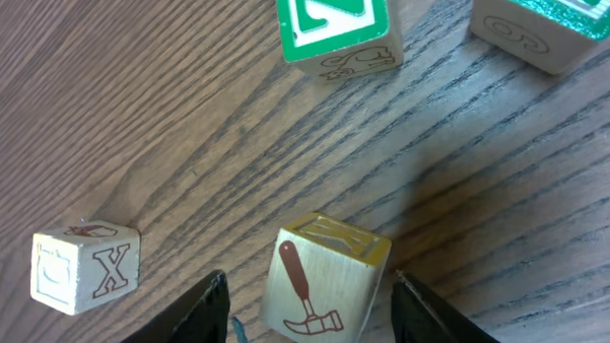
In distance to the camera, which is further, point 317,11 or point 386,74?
point 386,74

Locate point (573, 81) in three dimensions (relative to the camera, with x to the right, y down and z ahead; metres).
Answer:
(0.076, -0.025, 0.091)

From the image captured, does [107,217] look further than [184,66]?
Yes

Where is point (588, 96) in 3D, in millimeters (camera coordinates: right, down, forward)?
(79, -21, 90)

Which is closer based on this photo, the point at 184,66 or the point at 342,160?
the point at 342,160

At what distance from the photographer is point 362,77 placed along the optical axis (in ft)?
0.375

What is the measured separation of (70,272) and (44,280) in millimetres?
18

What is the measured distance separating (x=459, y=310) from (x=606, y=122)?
0.069 m

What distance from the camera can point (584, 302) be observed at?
3.61 inches

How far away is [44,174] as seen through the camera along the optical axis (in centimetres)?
18.9

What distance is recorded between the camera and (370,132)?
0.114 metres

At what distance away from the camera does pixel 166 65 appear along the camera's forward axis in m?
0.150

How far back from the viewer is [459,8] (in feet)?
0.333

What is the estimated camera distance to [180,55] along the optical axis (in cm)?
14.7

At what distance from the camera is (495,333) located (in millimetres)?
101

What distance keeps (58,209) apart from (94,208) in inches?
1.24

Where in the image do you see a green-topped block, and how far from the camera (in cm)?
(555, 16), 6.7 cm
